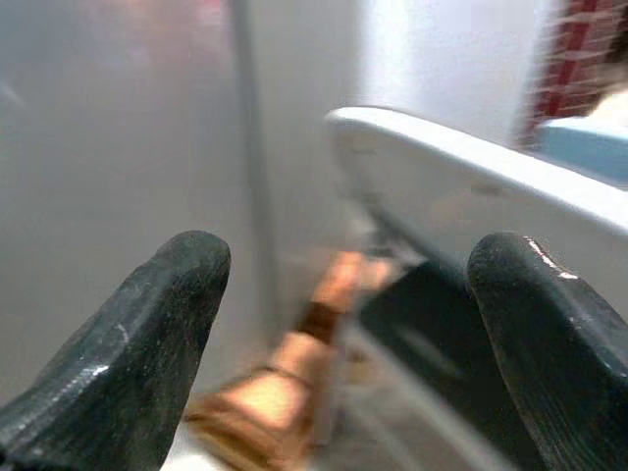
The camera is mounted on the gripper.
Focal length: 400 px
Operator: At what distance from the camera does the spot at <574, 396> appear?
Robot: 6.4 cm
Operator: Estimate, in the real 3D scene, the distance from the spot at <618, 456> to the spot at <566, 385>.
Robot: 1.1 cm
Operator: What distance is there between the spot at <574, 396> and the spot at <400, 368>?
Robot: 52.1 cm
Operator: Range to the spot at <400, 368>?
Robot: 55.3 cm
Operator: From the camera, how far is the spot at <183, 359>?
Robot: 7.7 cm
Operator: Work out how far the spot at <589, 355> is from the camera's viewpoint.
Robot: 6.0 cm
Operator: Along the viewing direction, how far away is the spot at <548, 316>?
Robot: 7.0 cm
